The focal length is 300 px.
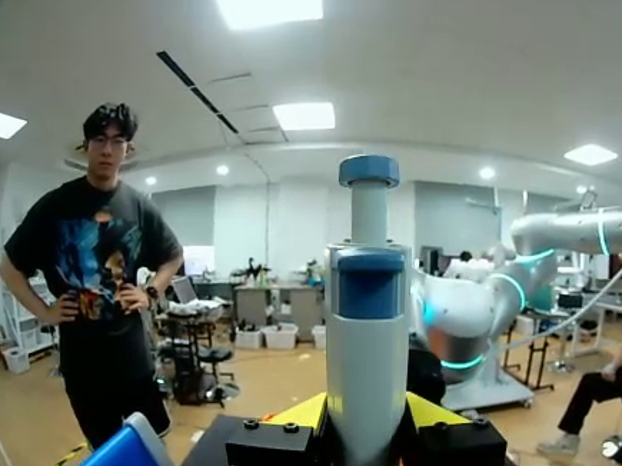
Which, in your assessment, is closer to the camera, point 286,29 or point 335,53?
point 286,29

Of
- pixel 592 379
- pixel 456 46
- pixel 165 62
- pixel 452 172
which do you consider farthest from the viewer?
pixel 452 172

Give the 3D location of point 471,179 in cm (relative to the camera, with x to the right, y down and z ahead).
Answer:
(278.6, -104.9, 483.5)

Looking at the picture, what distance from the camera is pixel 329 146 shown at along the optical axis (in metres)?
3.81

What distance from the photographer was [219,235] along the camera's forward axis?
18.385ft

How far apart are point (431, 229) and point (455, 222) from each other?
509 millimetres

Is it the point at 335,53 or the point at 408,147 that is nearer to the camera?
the point at 335,53

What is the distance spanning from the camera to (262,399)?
222.5 cm

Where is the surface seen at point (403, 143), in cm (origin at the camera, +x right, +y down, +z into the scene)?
(115.4, -119.2, 370.4)

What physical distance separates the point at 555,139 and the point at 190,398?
4.67m

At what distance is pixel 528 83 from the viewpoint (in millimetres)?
1833

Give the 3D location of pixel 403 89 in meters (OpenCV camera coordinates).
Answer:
(0.765, -1.325, 2.432)

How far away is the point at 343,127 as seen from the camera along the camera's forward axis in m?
3.44

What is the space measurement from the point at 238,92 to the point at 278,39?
0.83 metres

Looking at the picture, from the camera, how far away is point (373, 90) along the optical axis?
252.0 centimetres

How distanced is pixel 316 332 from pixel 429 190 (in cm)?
337.2

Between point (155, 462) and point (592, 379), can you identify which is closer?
point (155, 462)

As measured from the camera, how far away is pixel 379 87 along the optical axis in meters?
2.45

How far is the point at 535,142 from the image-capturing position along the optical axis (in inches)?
115.06

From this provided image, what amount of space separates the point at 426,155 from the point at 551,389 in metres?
3.25

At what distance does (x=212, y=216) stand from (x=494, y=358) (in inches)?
203.33

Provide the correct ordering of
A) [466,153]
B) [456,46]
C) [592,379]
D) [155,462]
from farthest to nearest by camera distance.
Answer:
[466,153] > [456,46] > [592,379] > [155,462]

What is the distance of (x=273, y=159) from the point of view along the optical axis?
4.29 metres
